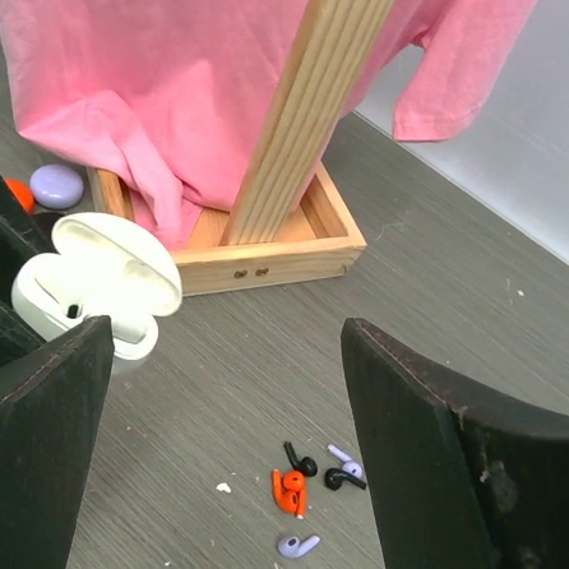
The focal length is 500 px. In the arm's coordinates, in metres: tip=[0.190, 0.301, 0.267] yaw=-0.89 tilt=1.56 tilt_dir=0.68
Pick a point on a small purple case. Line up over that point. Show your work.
Small purple case: at (58, 186)
Where the gripper would land: (141, 523)
Offset right in the image ~ -0.111 m
Offset up in the image ~ 0.273 m
Image right, in the arm's axes = (cos(yaw), sin(yaw)) = (cos(-0.89), sin(-0.89)) = (0.629, -0.777)
Image up, in the arm's axes = (-sin(yaw), cos(yaw)) = (0.777, 0.629)
Move = offset right * image right + offset up * image up = -0.111 * (0.629, -0.777) + 0.273 * (0.777, 0.629) = (0.142, 0.258) m
New position = tip + move = (0.190, 0.301) + (0.142, 0.258) = (0.332, 0.559) m
Distance to move = sqrt(0.142**2 + 0.258**2) = 0.294 m
Lined up already (within 0.02 m)? 0.294 >= 0.02, so no
